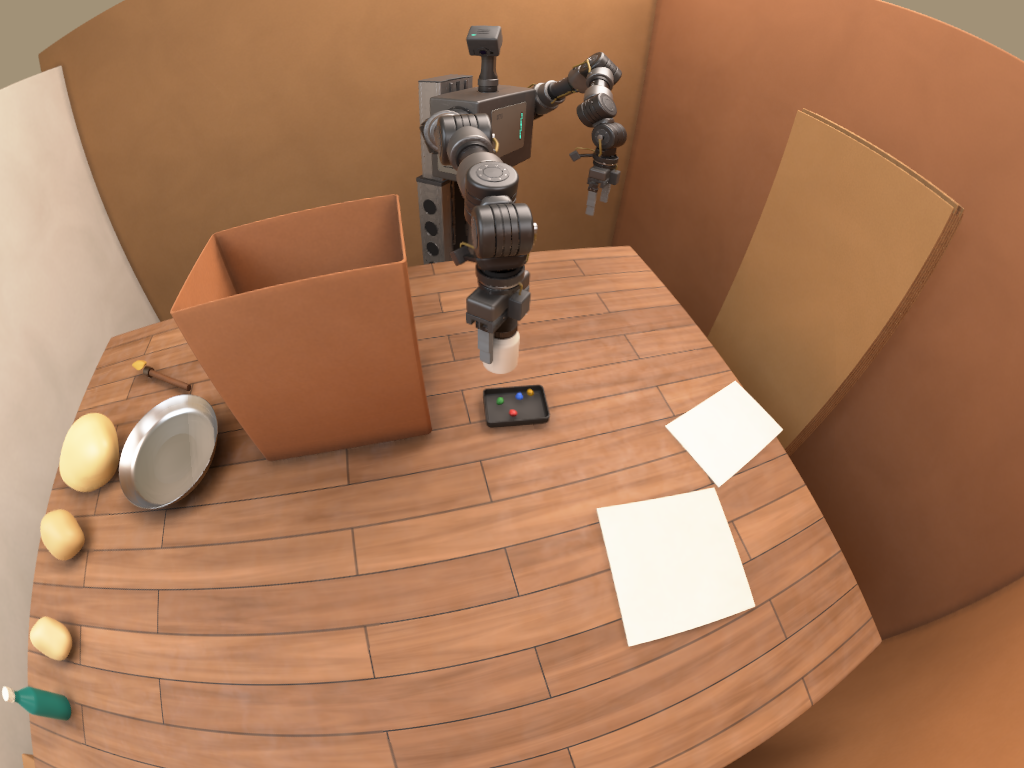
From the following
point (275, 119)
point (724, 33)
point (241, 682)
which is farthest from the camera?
point (275, 119)

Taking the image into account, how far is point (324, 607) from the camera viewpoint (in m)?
0.570

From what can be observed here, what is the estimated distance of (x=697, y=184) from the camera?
1669 mm

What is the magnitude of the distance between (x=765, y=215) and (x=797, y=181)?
0.168 m

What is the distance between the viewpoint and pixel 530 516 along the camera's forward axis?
710mm

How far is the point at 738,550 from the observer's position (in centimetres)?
66.7

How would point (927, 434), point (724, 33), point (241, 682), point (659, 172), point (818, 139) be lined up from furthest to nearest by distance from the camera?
1. point (659, 172)
2. point (724, 33)
3. point (927, 434)
4. point (818, 139)
5. point (241, 682)

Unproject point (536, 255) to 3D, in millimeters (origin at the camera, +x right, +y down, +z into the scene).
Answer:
(78, -407, 1265)

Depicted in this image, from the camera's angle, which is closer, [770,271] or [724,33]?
[770,271]

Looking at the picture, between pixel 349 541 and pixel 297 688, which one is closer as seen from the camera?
pixel 297 688

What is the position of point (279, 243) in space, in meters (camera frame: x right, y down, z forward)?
(-0.428, -0.259, 0.647)

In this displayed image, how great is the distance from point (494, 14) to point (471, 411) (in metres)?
1.846

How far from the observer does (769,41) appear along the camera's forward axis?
95.9cm

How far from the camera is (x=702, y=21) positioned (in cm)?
121.0

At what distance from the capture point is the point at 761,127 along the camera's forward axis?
119.0 centimetres

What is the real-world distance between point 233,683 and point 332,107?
2.143 meters

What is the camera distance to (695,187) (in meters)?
1.689

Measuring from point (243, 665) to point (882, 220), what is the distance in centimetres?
158.8

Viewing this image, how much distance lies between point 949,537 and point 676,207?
1886 mm

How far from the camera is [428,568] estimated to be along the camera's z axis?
636mm

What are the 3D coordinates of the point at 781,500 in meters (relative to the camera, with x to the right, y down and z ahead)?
(0.581, 0.251, 0.735)

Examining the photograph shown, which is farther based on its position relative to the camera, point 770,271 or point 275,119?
point 275,119

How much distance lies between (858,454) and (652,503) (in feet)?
3.344
